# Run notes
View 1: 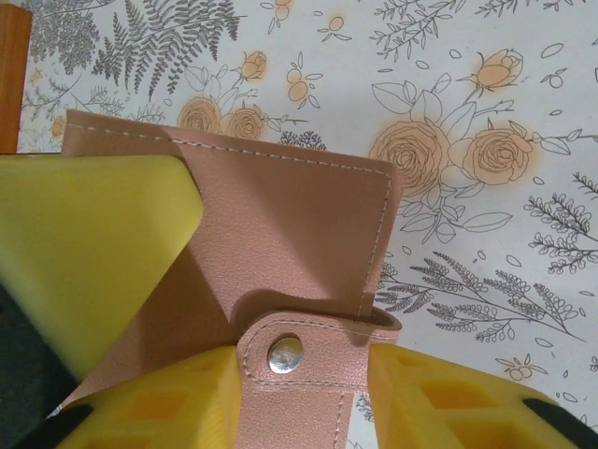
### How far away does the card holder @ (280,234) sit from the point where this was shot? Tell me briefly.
Depth: 8.4 centimetres.

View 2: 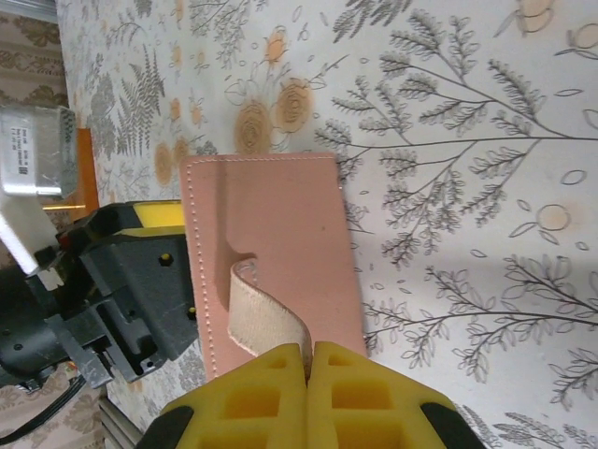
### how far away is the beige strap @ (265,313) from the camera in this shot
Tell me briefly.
Maybe 11.8 centimetres.

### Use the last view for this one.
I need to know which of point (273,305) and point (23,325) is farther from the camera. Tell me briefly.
The farther one is point (23,325).

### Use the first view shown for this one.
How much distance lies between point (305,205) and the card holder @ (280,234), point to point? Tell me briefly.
That's roughly 0.9 centimetres.

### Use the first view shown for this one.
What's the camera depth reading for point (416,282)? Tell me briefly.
Around 18.3 centimetres.

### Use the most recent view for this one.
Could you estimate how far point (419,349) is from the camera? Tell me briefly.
Close to 16.0 centimetres.

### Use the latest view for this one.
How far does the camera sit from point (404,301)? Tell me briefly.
Roughly 16.4 centimetres.

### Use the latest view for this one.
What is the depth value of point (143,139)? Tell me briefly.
Approximately 37.6 centimetres.

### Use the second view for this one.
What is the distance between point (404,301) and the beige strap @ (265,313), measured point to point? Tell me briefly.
Straight line: 7.4 centimetres.

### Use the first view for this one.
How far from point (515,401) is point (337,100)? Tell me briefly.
Straight line: 17.4 centimetres.

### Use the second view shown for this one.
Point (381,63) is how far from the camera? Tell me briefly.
Close to 16.0 centimetres.

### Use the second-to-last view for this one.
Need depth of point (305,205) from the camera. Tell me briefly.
I'd estimate 8.3 centimetres.

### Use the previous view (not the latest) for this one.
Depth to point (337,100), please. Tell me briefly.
Around 20.5 centimetres.

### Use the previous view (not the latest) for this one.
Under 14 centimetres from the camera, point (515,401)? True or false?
True.

